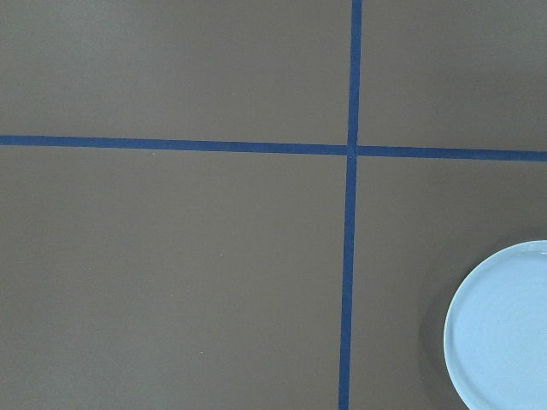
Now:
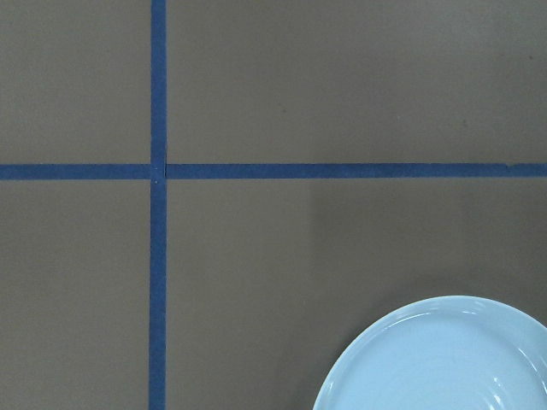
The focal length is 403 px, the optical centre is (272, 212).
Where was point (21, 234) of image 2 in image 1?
[270, 185]
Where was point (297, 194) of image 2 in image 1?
[441, 168]
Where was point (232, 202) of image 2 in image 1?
[397, 171]
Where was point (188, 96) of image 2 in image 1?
[372, 101]
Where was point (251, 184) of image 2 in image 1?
[410, 160]
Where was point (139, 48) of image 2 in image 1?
[342, 70]
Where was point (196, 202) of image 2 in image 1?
[374, 170]
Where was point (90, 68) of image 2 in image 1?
[311, 83]
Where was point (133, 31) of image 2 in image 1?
[339, 58]
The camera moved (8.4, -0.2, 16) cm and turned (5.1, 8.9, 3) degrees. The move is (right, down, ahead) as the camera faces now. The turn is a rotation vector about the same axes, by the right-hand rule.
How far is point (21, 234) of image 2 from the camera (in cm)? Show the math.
Same point in image 1: (270, 185)
Lens distortion: small
Without the rotation = (270, 185) rotated by (-5.1, -8.9, -3) degrees = (206, 223)
Shift in x = 206 − 21 = 185 px
Pixels from centre = 206 − 272 = -66 px
Depth = (focal length × move right − pixels from centre × move ahead) ÷ shift = (403 × 8.4 − (-66) × 16) ÷ 185 = (3385.2 − (-1056)) ÷ 185 = 4441.2 ÷ 185 = 24.0 cm
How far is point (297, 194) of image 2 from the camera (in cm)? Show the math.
Same point in image 1: (441, 168)
Lens distortion: small
Without the rotation = (441, 168) rotated by (-5.1, -8.9, -3) degrees = (369, 199)
Shift in x = 369 − 297 = 72 px
Pixels from centre = 369 − 272 = 97 px
Depth = (focal length × move right − pixels from centre × move ahead) ÷ shift = (403 × 8.4 − 97 × 16) ÷ 72 = (3385.2 − 1552) ÷ 72 = 1833.2 ÷ 72 = 25.5 cm
